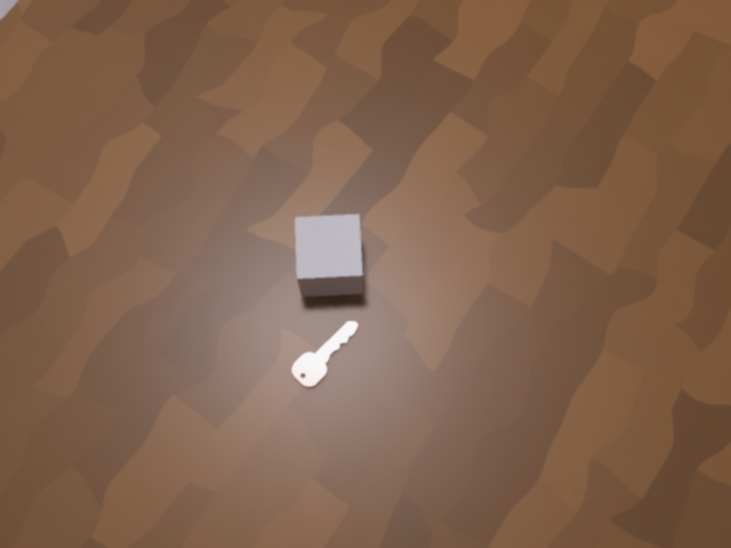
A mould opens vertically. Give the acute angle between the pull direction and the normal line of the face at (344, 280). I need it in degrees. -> Approx. 88°
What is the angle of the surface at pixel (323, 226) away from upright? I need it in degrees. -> Approx. 90°
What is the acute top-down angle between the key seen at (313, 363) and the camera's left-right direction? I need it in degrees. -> Approx. 46°
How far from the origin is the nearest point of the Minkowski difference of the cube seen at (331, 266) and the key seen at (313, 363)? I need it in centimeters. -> Approx. 1.9 cm
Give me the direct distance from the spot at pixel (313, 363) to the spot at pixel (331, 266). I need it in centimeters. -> Approx. 6.4 cm
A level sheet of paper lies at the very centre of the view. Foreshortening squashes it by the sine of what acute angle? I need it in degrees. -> Approx. 72°
